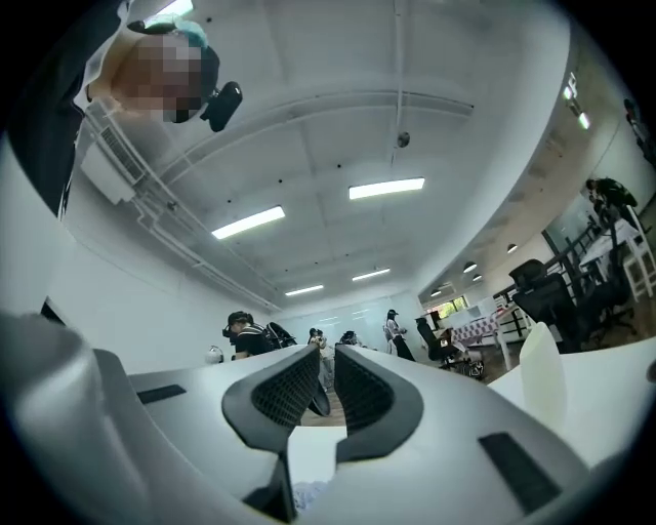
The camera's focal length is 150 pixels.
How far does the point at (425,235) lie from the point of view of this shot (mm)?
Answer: ~4026 millimetres
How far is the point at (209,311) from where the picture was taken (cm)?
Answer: ~293.0 centimetres
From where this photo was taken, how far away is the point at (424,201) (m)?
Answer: ~3.328 metres
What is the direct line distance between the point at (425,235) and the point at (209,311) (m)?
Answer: ~5.965 metres
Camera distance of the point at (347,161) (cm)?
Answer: ~236.0 centimetres
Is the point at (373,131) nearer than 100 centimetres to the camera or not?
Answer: No
